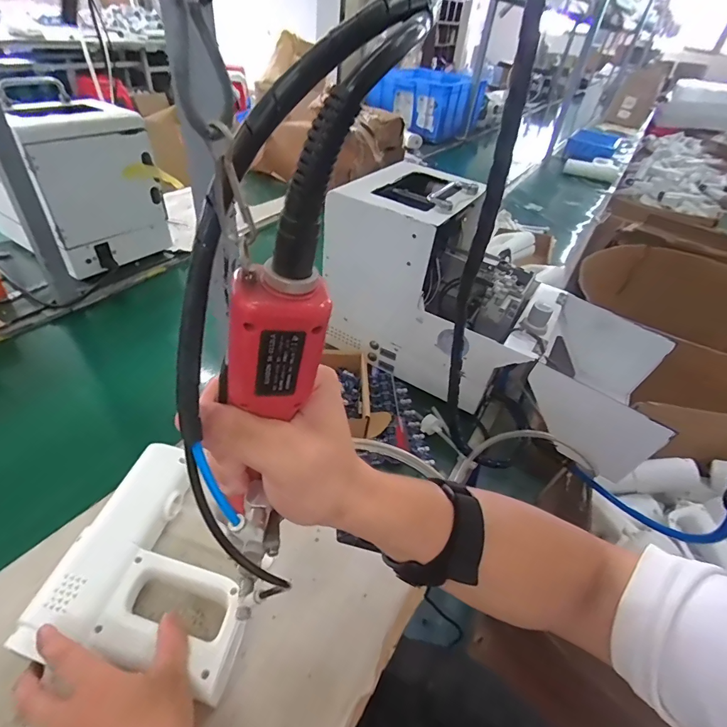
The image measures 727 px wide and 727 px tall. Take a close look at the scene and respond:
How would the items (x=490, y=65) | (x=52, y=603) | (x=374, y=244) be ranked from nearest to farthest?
(x=52, y=603), (x=374, y=244), (x=490, y=65)

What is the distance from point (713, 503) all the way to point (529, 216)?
1046 millimetres

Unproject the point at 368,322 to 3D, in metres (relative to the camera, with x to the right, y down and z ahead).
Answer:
(0.007, -0.065, 0.649)

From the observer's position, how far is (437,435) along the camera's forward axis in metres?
0.60

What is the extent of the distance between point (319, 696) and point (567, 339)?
631mm

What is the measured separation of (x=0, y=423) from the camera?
0.72 m

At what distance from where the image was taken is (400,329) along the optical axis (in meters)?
0.62

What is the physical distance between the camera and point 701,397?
3.417ft

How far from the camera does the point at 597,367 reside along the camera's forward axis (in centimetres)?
73.0

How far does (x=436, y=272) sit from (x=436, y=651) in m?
0.51

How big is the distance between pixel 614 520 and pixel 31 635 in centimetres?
78.1

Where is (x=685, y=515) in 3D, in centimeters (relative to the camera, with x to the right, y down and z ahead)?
(57.0, 26.8, 72.6)

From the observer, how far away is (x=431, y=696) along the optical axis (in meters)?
0.46

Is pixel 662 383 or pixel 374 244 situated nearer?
pixel 374 244

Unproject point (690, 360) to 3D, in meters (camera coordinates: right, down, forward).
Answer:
(0.791, -0.007, 0.992)

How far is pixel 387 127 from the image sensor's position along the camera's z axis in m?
1.28

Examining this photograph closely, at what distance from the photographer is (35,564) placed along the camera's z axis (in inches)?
16.50

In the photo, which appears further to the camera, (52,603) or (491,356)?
(491,356)

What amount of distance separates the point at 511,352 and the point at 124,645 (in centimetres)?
51.5

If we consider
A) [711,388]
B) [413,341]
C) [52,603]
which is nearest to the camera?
[52,603]

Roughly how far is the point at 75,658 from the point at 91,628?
0.05 meters

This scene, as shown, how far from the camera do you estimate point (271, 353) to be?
0.17 meters
